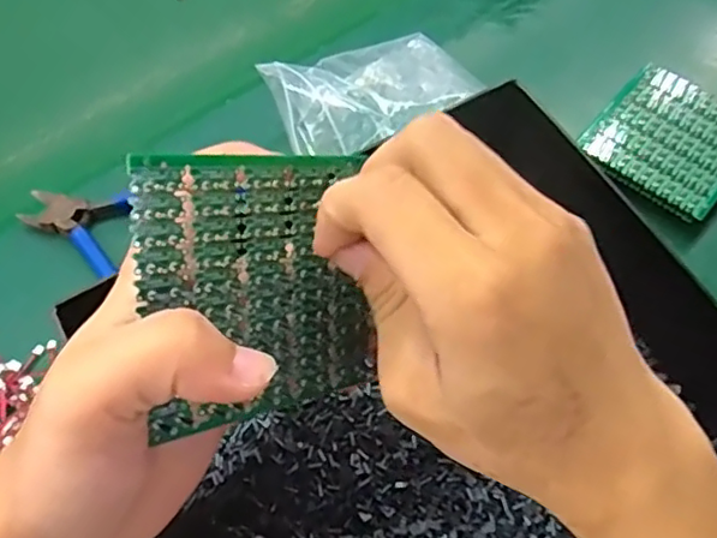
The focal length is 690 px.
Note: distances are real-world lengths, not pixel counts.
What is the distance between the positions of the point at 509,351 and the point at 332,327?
0.267ft

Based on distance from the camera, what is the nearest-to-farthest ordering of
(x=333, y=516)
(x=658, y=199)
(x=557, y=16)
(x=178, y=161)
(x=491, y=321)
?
(x=491, y=321) → (x=178, y=161) → (x=333, y=516) → (x=658, y=199) → (x=557, y=16)

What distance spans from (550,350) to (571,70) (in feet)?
1.33

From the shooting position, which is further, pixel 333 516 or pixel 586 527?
pixel 333 516

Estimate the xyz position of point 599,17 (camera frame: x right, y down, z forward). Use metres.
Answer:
(0.191, -0.199, 0.541)

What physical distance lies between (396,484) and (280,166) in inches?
5.84

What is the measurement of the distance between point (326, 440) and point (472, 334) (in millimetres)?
145

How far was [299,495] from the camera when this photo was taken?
29.2cm

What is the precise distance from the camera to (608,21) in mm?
543

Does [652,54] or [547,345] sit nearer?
[547,345]

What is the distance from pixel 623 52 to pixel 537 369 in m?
0.44

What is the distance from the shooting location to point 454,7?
508mm

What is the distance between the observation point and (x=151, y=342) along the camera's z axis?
17.4cm

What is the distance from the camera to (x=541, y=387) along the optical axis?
0.18 m

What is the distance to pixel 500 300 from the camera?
0.562 ft

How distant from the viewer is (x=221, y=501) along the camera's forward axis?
11.70 inches

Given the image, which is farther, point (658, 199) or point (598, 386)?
point (658, 199)

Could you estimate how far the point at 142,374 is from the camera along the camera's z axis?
0.17 m

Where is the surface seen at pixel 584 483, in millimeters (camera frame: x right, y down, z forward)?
(64, 61, 194)

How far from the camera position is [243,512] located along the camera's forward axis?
11.56 inches

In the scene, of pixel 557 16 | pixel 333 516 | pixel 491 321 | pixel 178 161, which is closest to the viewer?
pixel 491 321

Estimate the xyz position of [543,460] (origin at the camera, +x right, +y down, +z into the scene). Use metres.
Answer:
(0.052, 0.054, 0.193)
